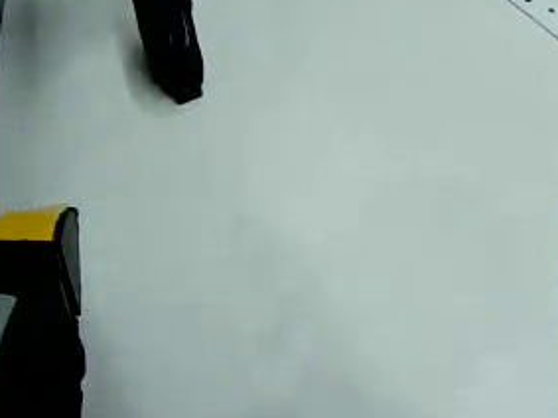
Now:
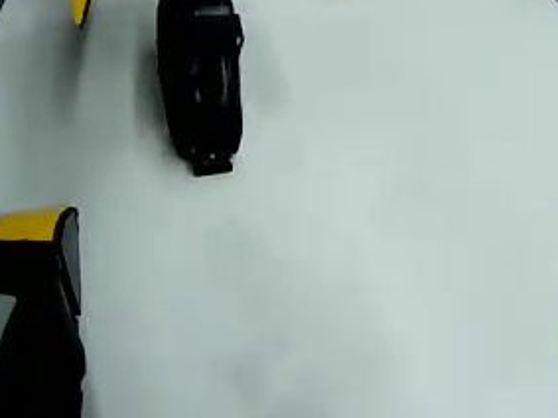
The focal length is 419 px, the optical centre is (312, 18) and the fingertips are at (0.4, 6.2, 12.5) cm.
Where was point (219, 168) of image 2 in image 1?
[194, 95]
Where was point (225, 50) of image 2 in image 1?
[183, 6]
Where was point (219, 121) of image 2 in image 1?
[186, 58]
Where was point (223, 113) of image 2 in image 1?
[188, 52]
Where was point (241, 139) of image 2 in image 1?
[204, 81]
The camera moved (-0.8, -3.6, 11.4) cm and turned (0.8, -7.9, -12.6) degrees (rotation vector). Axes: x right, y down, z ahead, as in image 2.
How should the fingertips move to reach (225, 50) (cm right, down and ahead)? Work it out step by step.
Same point in image 1: (183, 6)
Lens distortion: small
Without the rotation = (183, 6) rotated by (-0.8, 7.9, 12.6) degrees = (249, -9)
Disparity in y = -9 − 50 = -59 px
Pixels from centre = -9 − 18 = -27 px
Depth = (focal length × move down − pixels from centre × move ahead) / disparity = (419 × (-3.6) − (-27) × 11.4) / (-59) = (-1508.4 − (-307.8)) / (-59) = -1200.6 / (-59) = 20.3 cm
Right of the camera = (x − centre x) × depth / focal length = (225 − 312) × 20.3 / 419 = -4.2 cm
Down from the camera = (y − centre y) × depth / focal length = (50 − 18) × 20.3 / 419 = 1.6 cm
Offset = (right, down, depth) − fingertips = (-4.2, 1.6, 20.3) − (0.4, 6.2, 12.5) = (-4.6, -4.6, 7.8) cm
Between the fingers? no
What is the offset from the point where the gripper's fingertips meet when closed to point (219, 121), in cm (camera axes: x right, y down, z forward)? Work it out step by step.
Same point in image 1: (186, 58)
Lens distortion: small
Without the rotation = (186, 58) rotated by (-0.8, 7.9, 12.6) degrees = (240, 41)
Disparity in y = 41 − 121 = -80 px
Pixels from centre = 41 − 18 = 23 px
Depth = (focal length × move down − pixels from centre × move ahead) / disparity = (419 × (-3.6) − 23 × 11.4) / (-80) = (-1508.4 − 262.2) / (-80) = -1770.6 / (-80) = 22.1 cm
Right of the camera ≈ -5.1 cm
Down from the camera ≈ 5.6 cm
Offset = (right, down, depth) − fingertips = (-5.1, 5.6, 22.1) − (0.4, 6.2, 12.5) = (-5.5, -0.6, 9.6) cm
Between the fingers? no
